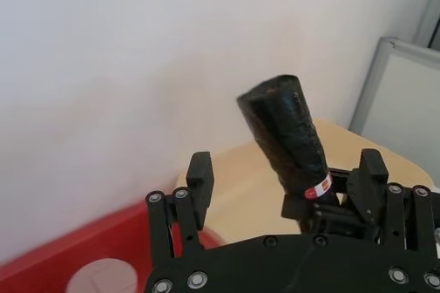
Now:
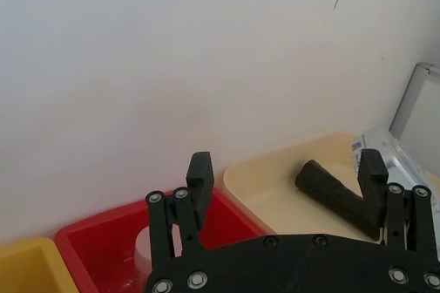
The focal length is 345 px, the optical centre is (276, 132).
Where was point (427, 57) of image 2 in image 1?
[390, 29]
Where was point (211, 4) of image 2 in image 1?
out of view
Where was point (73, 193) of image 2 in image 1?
out of view
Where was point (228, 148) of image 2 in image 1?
[179, 151]
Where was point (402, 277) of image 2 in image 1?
on the gripper
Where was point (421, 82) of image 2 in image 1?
[386, 57]
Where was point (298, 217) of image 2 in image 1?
[265, 214]
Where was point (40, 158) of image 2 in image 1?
out of view
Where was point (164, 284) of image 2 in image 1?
on the gripper
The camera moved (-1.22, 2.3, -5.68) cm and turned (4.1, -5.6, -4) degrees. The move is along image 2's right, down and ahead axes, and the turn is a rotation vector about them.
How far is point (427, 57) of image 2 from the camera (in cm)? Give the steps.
Match in image 1: (390, 29)
Lens distortion: small
With the camera's turn undone = (390, 29) rotated by (-4.1, 5.6, 4) degrees = (433, 61)
Parallax in x = 433 - 427 = 6 px, too small to triangulate
Estimated depth ≈ 80.3 cm
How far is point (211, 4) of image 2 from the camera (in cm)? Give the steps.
Match in image 1: out of view, so can't triangulate
Estimated depth ≈ 34.7 cm
